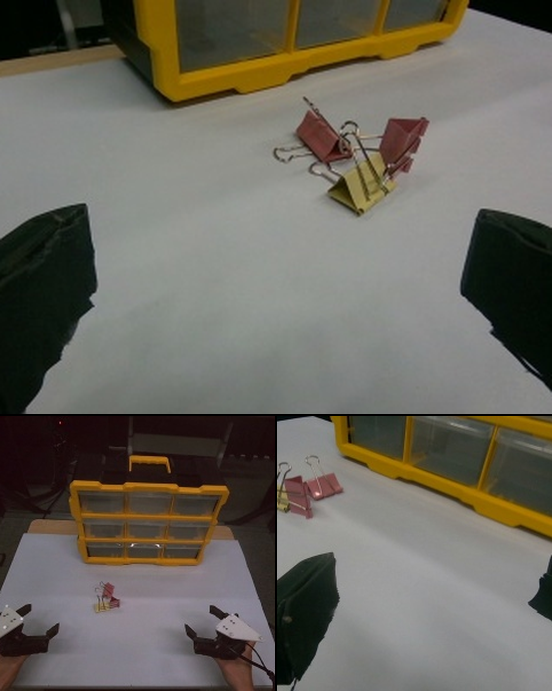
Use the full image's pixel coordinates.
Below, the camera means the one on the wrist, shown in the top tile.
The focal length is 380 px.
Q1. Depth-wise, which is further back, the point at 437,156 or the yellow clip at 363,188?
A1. the point at 437,156

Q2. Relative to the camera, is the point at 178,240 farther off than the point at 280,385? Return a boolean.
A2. true

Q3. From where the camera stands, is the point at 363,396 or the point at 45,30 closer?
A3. the point at 363,396

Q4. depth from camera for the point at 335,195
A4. 0.249 meters

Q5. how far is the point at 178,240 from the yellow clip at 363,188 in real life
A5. 0.119 meters

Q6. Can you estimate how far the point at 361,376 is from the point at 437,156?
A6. 0.199 meters

